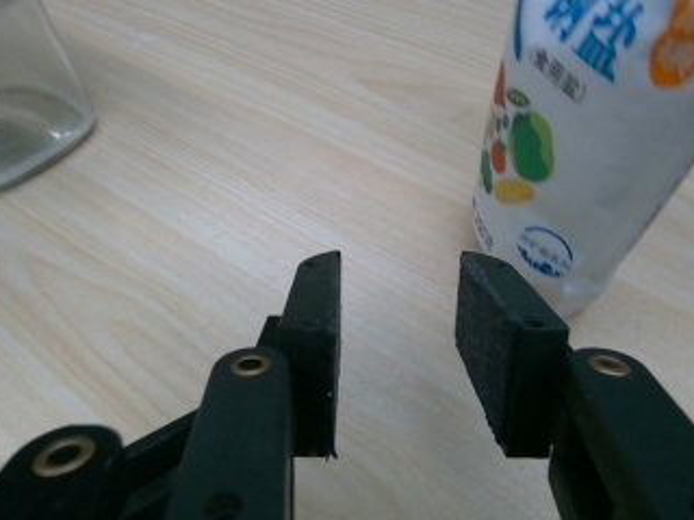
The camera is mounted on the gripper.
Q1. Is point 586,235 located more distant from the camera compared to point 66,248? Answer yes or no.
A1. no

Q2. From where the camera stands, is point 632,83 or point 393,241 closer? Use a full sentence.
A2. Between point 632,83 and point 393,241, the lens is nearest to point 632,83.

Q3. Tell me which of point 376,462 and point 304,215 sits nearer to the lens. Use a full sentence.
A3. Between point 376,462 and point 304,215, the lens is nearest to point 376,462.

